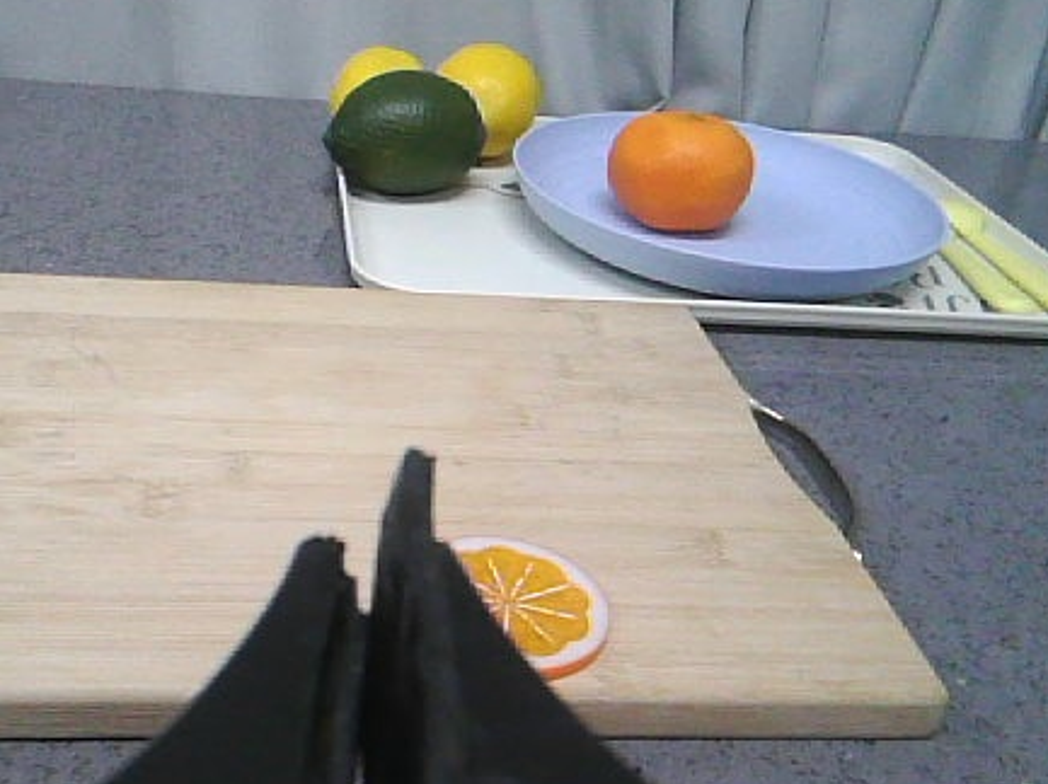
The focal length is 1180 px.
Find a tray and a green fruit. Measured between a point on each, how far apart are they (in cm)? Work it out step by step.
Tray: pixel (473, 240), depth ≈ 61.9 cm
Green fruit: pixel (402, 136), depth ≈ 62.3 cm
Offset across the image ≈ 6.6 cm
Depth offset = 62.3 − 61.9 = 0.4 cm
Total distance = √(offset across the image² + depth offset²) = √(6.6² + 0.4²) = 6.6 cm
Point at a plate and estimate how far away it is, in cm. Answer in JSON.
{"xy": [833, 226], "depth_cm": 67.5}
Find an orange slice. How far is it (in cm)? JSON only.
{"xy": [543, 601], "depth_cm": 34.5}
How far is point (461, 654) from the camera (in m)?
0.09
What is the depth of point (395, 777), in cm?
9.6
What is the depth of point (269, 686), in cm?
8.9
